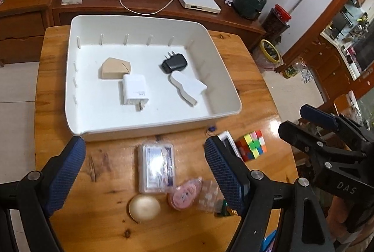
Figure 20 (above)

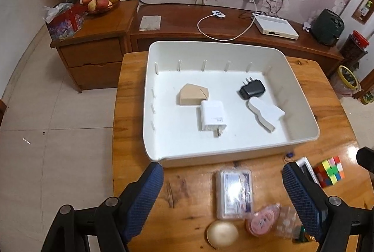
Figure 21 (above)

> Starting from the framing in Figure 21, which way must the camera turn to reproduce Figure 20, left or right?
right
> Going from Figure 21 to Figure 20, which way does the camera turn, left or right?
right
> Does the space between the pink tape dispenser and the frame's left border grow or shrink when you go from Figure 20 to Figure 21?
grow
